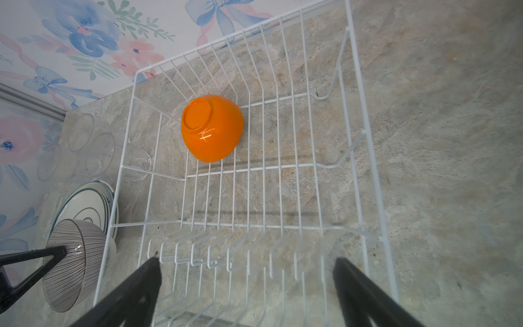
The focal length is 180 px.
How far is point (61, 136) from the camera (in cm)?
60.8
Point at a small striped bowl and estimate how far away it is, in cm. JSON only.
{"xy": [69, 281], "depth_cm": 29.2}
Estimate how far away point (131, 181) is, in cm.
43.1
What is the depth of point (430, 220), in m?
0.219
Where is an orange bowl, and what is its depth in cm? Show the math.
Position in the image: (211, 117)
Opposite edges: (181, 126), (242, 131)
Size in pixels = √((242 − 181)² + (131 − 126)²) = 61 px
Real size ≈ 9.8 cm
Depth = focal length × real size / size in pixels = 180 × 9.8 / 61 = 28.9 cm
